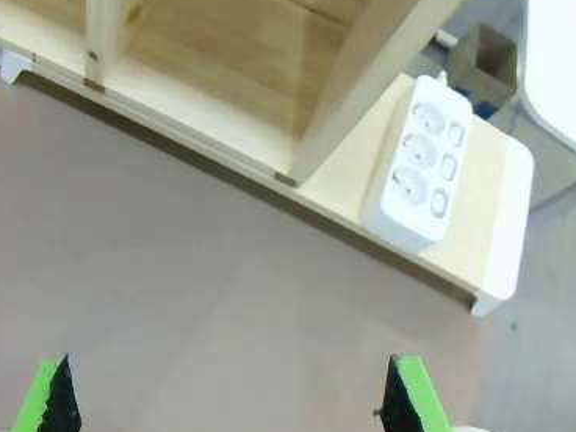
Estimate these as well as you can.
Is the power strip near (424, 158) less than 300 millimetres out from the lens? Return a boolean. False
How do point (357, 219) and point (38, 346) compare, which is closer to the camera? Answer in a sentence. Point (38, 346) is closest.
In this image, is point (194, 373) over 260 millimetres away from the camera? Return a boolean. True
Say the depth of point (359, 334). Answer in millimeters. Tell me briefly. Estimated at 539 millimetres.
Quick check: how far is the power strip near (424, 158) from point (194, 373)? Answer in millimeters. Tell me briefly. Roughly 286 millimetres in a straight line.
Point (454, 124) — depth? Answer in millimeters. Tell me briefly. Around 552 millimetres.
